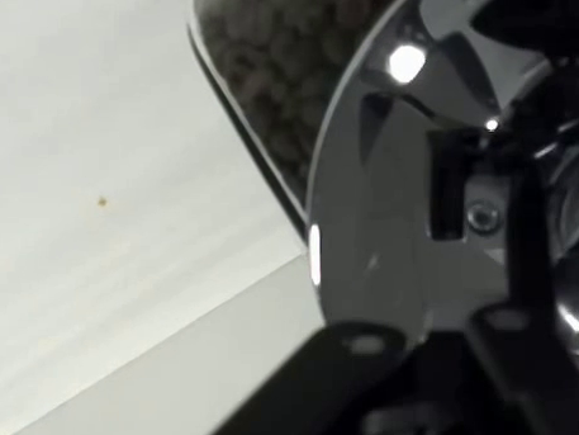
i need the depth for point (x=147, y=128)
342 mm.
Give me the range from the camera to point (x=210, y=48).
227 mm.
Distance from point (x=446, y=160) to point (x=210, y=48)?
82 mm.
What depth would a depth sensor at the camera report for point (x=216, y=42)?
226 mm.
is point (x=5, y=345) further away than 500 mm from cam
No.
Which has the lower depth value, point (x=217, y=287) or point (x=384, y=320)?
Point (x=384, y=320).
